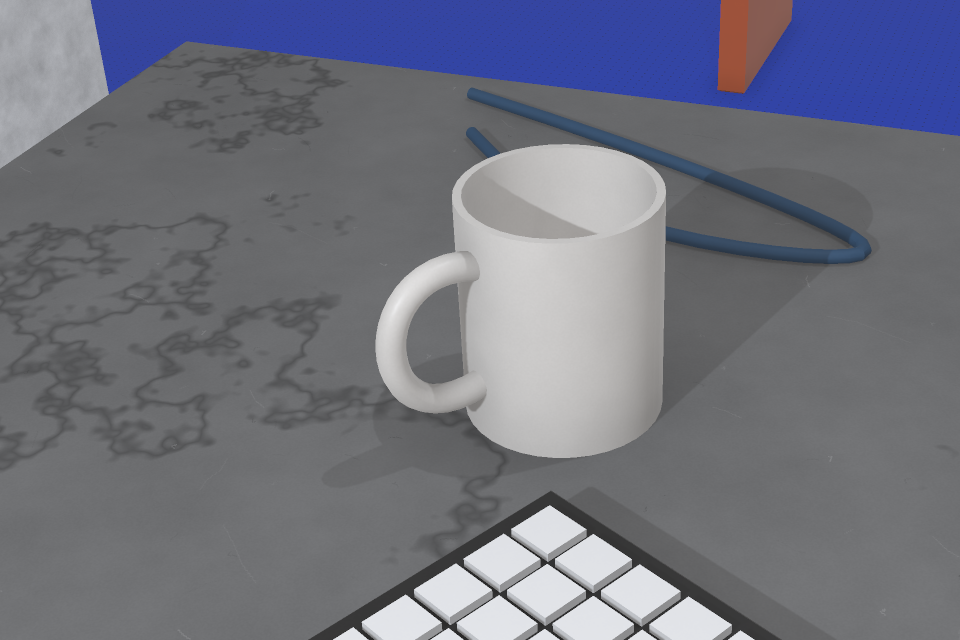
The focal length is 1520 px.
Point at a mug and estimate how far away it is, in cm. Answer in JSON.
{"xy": [547, 302], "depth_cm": 48.1}
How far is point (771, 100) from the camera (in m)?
2.798
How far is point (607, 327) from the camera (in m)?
0.489
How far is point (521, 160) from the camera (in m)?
0.526
